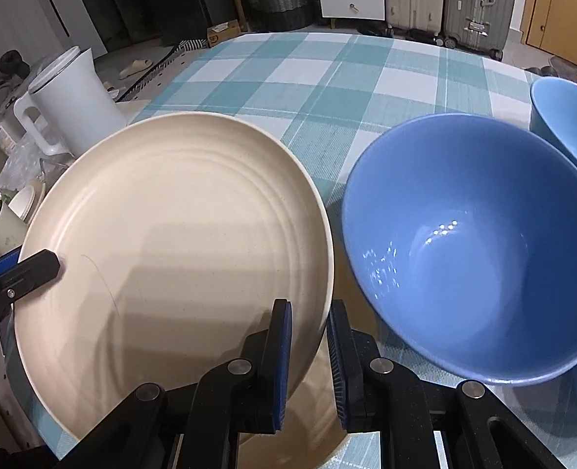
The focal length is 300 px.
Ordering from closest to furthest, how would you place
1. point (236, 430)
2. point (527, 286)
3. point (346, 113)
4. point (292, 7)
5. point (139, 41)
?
point (236, 430) → point (527, 286) → point (346, 113) → point (292, 7) → point (139, 41)

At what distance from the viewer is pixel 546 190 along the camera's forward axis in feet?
0.512

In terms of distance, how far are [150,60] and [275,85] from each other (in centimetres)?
205.9

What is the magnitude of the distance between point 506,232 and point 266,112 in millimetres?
302

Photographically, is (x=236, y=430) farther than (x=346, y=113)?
No

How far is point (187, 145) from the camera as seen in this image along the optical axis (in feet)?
0.570

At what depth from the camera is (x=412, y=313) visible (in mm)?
181

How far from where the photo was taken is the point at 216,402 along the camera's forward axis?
0.064m

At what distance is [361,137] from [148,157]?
222mm

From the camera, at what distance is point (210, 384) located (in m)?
0.070

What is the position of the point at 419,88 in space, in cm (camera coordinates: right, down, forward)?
(17.3, -19.6, 34.0)

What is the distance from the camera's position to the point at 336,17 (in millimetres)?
1502

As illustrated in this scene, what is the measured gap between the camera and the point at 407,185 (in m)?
0.192

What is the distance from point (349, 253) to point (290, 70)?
1.215 ft

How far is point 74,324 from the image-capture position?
155mm

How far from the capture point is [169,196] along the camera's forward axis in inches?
6.89

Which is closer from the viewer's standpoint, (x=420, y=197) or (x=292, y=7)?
(x=420, y=197)

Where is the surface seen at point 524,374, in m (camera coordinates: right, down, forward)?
(0.108, 0.066, 0.094)

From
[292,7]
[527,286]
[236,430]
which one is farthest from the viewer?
[292,7]

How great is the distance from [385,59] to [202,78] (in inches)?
12.01

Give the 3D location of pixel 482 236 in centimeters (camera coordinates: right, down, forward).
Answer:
(15.4, 0.2, 20.3)

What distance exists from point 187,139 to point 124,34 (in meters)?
3.143

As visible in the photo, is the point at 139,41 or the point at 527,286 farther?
the point at 139,41
